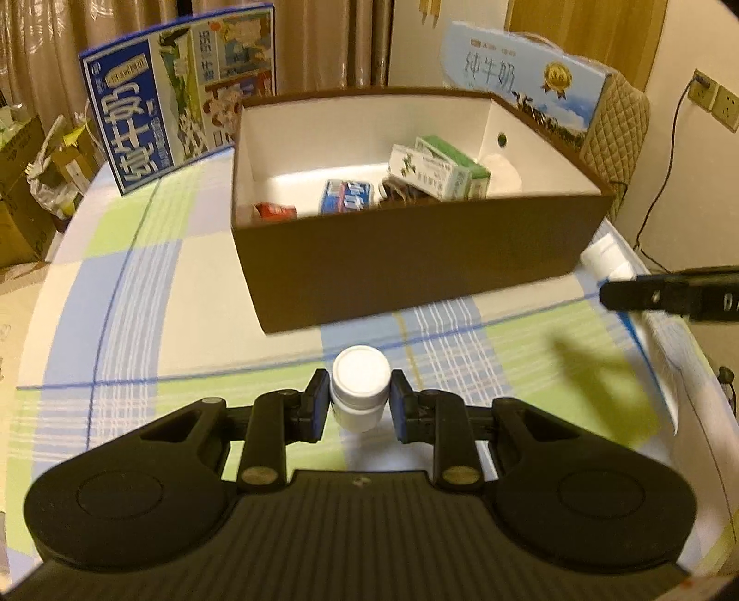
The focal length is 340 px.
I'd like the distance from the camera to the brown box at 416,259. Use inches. I'd say 10.1in.
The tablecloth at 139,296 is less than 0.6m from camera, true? yes
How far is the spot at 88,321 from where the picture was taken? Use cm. 27.6cm from the camera.
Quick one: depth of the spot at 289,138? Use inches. The spot at 289,138 sits about 15.5in away.
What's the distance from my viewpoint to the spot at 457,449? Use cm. Roughly 7.0cm.
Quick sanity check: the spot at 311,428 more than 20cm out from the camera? no
